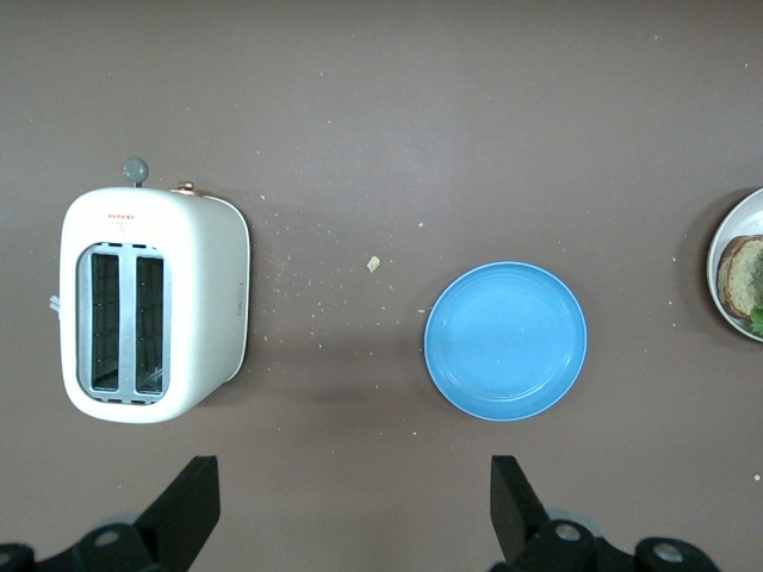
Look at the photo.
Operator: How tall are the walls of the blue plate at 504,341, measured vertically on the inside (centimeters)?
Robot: 1.7 cm
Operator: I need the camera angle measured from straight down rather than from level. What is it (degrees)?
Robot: 6°
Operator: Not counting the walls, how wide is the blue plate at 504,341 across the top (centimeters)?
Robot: 18.6 cm
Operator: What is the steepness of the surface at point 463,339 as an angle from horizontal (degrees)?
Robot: 2°
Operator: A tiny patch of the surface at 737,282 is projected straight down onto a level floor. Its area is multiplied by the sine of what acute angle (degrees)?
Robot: 83°
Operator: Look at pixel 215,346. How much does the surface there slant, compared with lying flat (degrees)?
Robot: 89°
